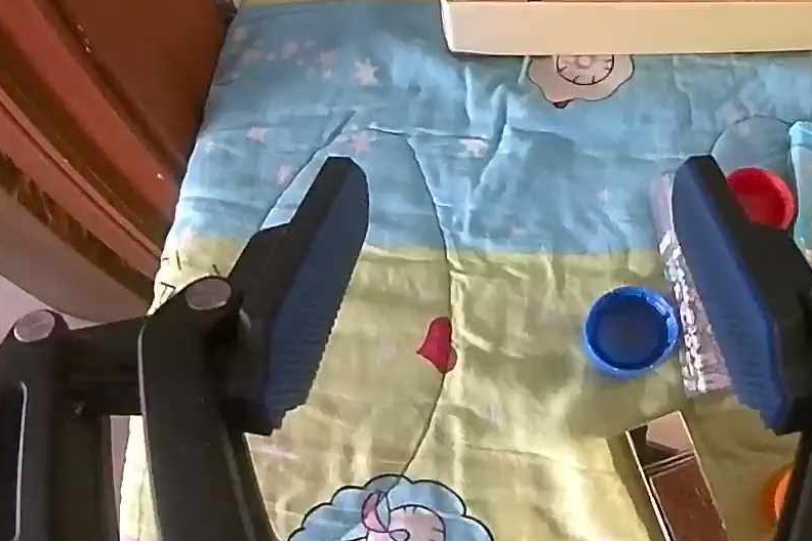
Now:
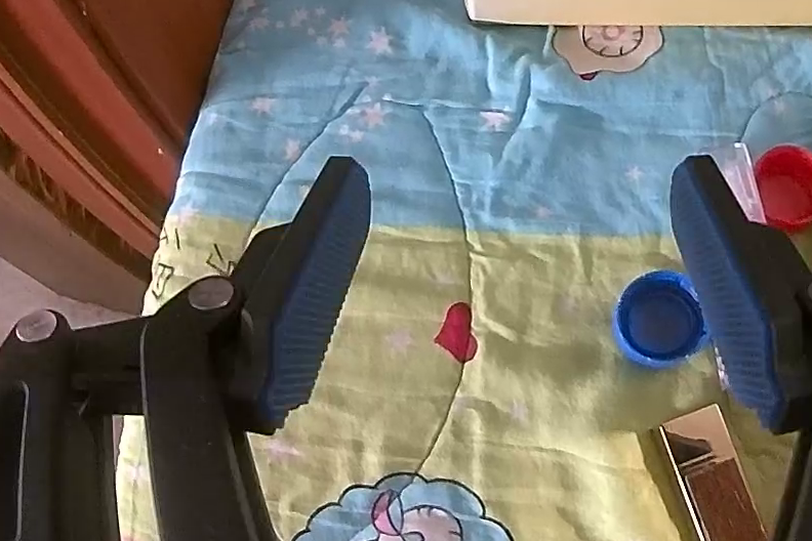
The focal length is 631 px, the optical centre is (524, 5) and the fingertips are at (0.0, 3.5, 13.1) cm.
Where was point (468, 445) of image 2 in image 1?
[449, 447]
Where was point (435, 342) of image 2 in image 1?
[418, 353]
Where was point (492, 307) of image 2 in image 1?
[470, 321]
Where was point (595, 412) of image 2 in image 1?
[566, 417]
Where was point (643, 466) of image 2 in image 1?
[612, 468]
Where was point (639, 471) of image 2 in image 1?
[608, 472]
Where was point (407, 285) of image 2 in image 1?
[392, 300]
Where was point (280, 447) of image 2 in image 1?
[276, 450]
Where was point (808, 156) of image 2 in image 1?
[770, 177]
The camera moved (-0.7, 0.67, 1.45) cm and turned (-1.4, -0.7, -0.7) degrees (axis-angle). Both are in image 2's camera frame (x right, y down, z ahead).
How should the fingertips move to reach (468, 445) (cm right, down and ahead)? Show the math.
Same point in image 1: (449, 447)
Lens distortion: too large to triangulate
Depth ≈ 15.2 cm
Right of the camera ≈ -1.7 cm
Down from the camera ≈ 12.9 cm
From the fingertips = (right, down, depth) − fingertips = (-1.7, 12.9, 15.2) − (0.0, 3.5, 13.1) = (-1.7, 9.4, 2.1) cm
Between the fingers? no
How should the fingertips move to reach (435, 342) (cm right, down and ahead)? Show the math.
Same point in image 1: (418, 353)
Lens distortion: too large to triangulate
Depth ≈ 17.4 cm
Right of the camera ≈ -2.8 cm
Down from the camera ≈ 10.4 cm
From the fingertips = (right, down, depth) − fingertips = (-2.8, 10.4, 17.4) − (0.0, 3.5, 13.1) = (-2.8, 6.9, 4.3) cm
Between the fingers? no
